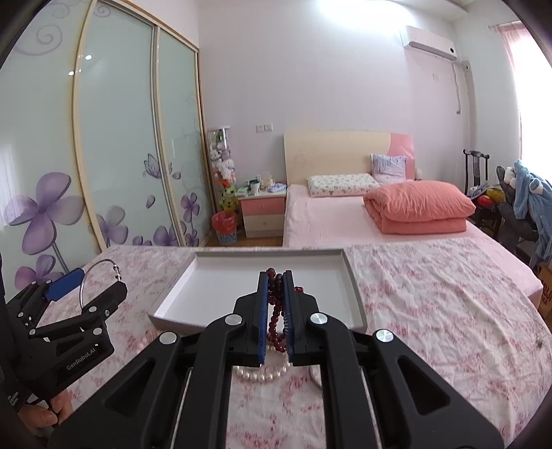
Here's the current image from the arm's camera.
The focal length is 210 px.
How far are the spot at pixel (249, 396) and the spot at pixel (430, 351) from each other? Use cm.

23.8

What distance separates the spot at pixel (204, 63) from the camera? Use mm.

1809

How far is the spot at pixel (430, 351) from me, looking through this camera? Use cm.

18.9

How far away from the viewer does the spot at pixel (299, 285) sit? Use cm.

36.8

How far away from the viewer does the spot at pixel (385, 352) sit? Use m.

0.056

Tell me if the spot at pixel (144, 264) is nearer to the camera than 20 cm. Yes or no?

No

